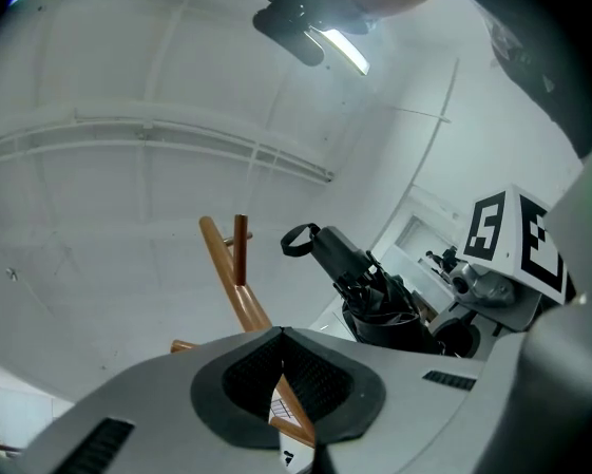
Does the spot at (x=184, y=124) appear deeper in the image than the spot at (x=266, y=173)? Format: JSON
Answer:
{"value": false}
closer to camera: the spot at (x=179, y=238) or the spot at (x=270, y=287)? Format: JSON
Answer:
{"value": "spot at (x=179, y=238)"}
Of the spot at (x=173, y=219) and the spot at (x=279, y=322), is the latter farther from the camera? Format: JSON
Answer:
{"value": true}
